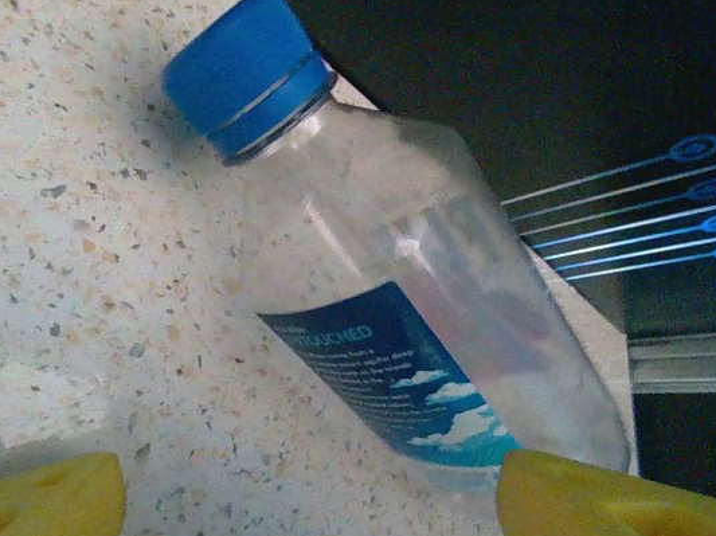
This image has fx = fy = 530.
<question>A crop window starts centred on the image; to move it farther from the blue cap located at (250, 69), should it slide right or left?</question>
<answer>Right</answer>
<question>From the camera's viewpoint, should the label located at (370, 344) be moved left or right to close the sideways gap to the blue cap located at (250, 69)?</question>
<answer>Left</answer>
